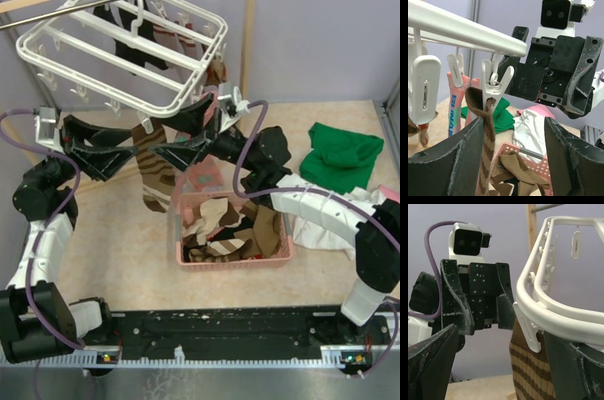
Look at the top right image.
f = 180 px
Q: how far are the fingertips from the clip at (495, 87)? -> 4.3 centimeters
